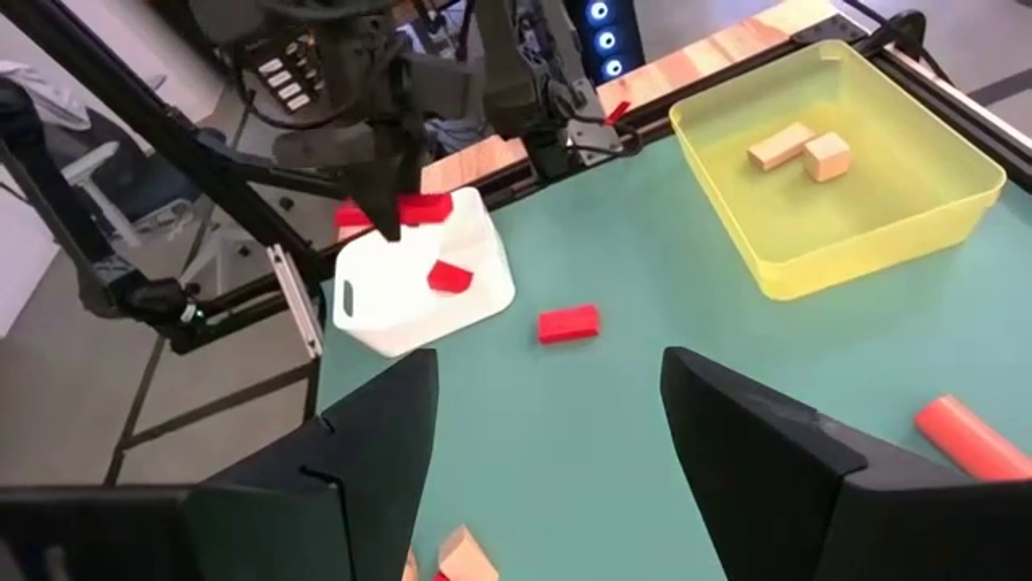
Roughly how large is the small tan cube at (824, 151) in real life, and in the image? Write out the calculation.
True size ≈ 4.3 cm
Opposite edges: (818, 137), (836, 177)
Apparent size = √((836 - 818)² + (177 - 137)²) = 44 px
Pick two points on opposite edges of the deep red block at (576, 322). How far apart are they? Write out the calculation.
True size ≈ 6.2 cm
Opposite edges: (539, 330), (599, 318)
Apparent size = √((599 - 539)² + (330 - 318)²) = 61 px
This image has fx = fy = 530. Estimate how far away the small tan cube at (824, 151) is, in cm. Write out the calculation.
Distance from the camera = focal length × true size / apparent size = 530 × 4.3 / 44 = 51.8 cm
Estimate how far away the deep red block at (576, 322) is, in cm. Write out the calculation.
Distance from the camera = focal length × true size / apparent size = 530 × 6.2 / 61 = 53.9 cm
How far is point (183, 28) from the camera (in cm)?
398.6
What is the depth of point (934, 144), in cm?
45.2
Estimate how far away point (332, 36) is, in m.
0.333
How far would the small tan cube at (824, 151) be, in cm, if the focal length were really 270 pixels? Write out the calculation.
Distance from the camera = focal length × true size / apparent size = 270 × 4.3 / 44 = 26.4 cm
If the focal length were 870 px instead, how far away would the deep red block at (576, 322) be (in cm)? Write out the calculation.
Distance from the camera = focal length × true size / apparent size = 870 × 6.2 / 61 = 88.4 cm
